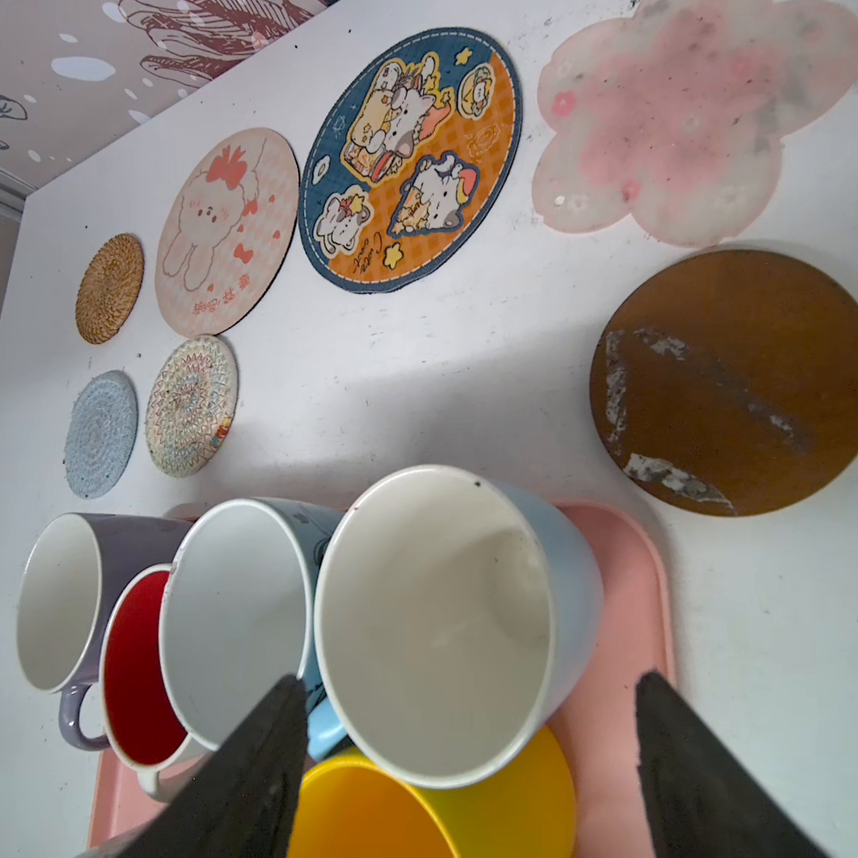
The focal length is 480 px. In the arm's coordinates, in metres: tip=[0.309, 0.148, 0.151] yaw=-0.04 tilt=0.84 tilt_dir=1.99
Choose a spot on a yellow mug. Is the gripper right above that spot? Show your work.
Yellow mug: pixel (495, 811)
Where the gripper would land: (609, 626)
Offset right in the picture ≈ -0.022 m
Offset up in the picture ≈ -0.044 m
Picture right, in the arm's axes = (cos(yaw), sin(yaw)) = (cos(-0.04), sin(-0.04)) = (0.999, -0.040)
Picture up, in the arm's axes = (-sin(yaw), cos(yaw)) = (0.040, 0.999)
Move = offset right × picture right + offset up × picture up = -0.022 × (0.999, -0.040) + (-0.044) × (0.040, 0.999) = (-0.024, -0.043) m
Goal = tip + move = (0.309, 0.148) + (-0.024, -0.043) = (0.285, 0.105) m
Length of the move = √((-0.024)² + (-0.043)²) = 0.049 m
Lined up (within 0.02 m)? 0.049 ≥ 0.02, so no
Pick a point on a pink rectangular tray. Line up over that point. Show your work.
Pink rectangular tray: pixel (595, 719)
Where the gripper would land: (609, 626)
Offset right in the picture ≈ -0.009 m
Offset up in the picture ≈ -0.036 m
Picture right, in the arm's axes = (cos(yaw), sin(yaw)) = (cos(-0.04), sin(-0.04)) = (0.999, -0.040)
Picture up, in the arm's axes = (-sin(yaw), cos(yaw)) = (0.040, 0.999)
Move = offset right × picture right + offset up × picture up = -0.009 × (0.999, -0.040) + (-0.036) × (0.040, 0.999) = (-0.010, -0.036) m
Goal = tip + move = (0.309, 0.148) + (-0.010, -0.036) = (0.299, 0.112) m
Length of the move = √((-0.010)² + (-0.036)²) = 0.037 m
Lined up to begin with (within 0.02 m)? 0.037 ≥ 0.02, so no
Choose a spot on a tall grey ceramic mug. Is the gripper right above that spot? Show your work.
Tall grey ceramic mug: pixel (61, 668)
Where the gripper would land: (609, 626)
Offset right in the picture ≈ -0.284 m
Offset up in the picture ≈ -0.030 m
Picture right, in the arm's axes = (cos(yaw), sin(yaw)) = (cos(-0.04), sin(-0.04)) = (0.999, -0.040)
Picture up, in the arm's axes = (-sin(yaw), cos(yaw)) = (0.040, 0.999)
Move = offset right × picture right + offset up × picture up = -0.284 × (0.999, -0.040) + (-0.030) × (0.040, 0.999) = (-0.285, -0.019) m
Goal = tip + move = (0.309, 0.148) + (-0.285, -0.019) = (0.024, 0.129) m
Length of the move = √((-0.285)² + (-0.019)²) = 0.286 m
Lined up (within 0.02 m)? 0.286 ≥ 0.02, so no
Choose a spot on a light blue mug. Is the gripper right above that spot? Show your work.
Light blue mug: pixel (237, 635)
Where the gripper would land: (609, 626)
Offset right in the picture ≈ -0.143 m
Offset up in the picture ≈ -0.005 m
Picture right, in the arm's axes = (cos(yaw), sin(yaw)) = (cos(-0.04), sin(-0.04)) = (0.999, -0.040)
Picture up, in the arm's axes = (-sin(yaw), cos(yaw)) = (0.040, 0.999)
Move = offset right × picture right + offset up × picture up = -0.143 × (0.999, -0.040) + (-0.005) × (0.040, 0.999) = (-0.143, 0.001) m
Goal = tip + move = (0.309, 0.148) + (-0.143, 0.001) = (0.166, 0.149) m
Length of the move = √((-0.143)² + 0.001²) = 0.143 m
Lined up (within 0.02 m)? 0.143 ≥ 0.02, so no
